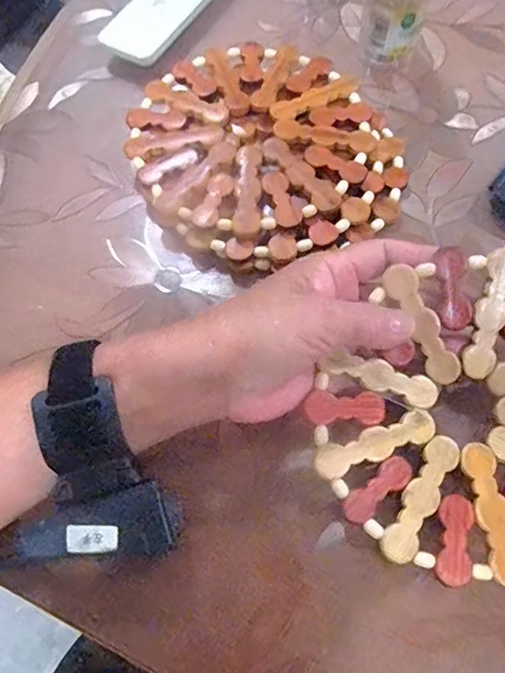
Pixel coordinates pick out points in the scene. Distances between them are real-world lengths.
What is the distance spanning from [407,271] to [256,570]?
0.551 ft

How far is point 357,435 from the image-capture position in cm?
26.2

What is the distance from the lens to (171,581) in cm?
25.8

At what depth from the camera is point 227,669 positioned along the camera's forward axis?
0.244 metres

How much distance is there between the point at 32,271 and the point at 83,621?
0.681 ft

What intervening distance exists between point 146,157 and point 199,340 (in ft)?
0.565

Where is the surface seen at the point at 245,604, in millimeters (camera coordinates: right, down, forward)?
(-3, 131, 256)

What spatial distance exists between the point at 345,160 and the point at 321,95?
0.190 feet

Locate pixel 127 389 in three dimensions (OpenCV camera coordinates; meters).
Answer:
(-0.057, 0.024, 0.238)

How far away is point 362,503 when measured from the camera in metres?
0.257

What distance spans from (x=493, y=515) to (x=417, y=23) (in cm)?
32.8

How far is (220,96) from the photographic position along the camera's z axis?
1.196 feet

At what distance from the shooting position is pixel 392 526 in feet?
0.836

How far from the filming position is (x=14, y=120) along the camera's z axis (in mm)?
392

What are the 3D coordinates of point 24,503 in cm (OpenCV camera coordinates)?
(-11.0, 8.1, 25.3)

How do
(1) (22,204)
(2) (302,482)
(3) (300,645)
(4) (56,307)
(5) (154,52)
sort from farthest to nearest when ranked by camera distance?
(5) (154,52) > (1) (22,204) > (4) (56,307) > (2) (302,482) > (3) (300,645)

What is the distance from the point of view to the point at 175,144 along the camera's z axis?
1.153 ft

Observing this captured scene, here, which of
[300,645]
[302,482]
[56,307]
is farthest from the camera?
[56,307]

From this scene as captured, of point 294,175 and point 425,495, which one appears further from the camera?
point 294,175

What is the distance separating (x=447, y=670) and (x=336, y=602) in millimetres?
55

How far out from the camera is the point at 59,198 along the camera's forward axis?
362mm

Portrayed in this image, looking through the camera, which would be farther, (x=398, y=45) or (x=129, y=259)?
(x=398, y=45)

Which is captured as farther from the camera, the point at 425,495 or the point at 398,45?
the point at 398,45
